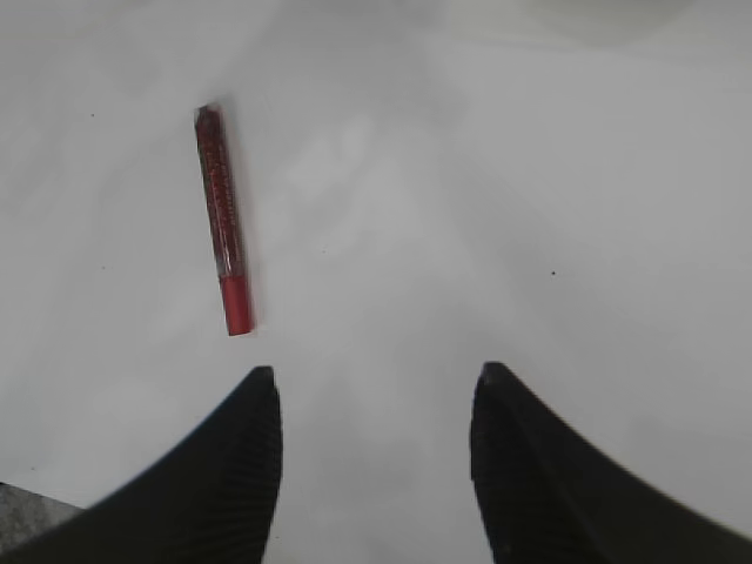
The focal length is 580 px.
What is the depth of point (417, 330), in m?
0.31
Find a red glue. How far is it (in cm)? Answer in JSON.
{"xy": [223, 233], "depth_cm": 31.8}
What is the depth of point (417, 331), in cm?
31.1
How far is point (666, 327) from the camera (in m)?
0.28
